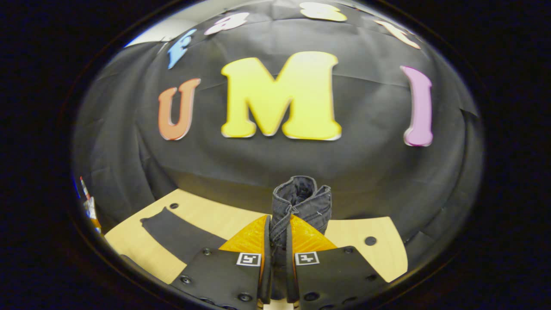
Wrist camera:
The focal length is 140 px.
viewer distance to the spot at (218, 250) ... 6.6 cm.
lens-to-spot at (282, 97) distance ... 36.1 cm.
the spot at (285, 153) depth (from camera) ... 40.6 cm.
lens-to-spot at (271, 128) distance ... 39.6 cm.
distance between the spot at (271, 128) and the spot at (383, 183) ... 43.5 cm.
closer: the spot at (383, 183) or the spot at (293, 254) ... The spot at (293, 254).
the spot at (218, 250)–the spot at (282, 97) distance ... 40.2 cm.
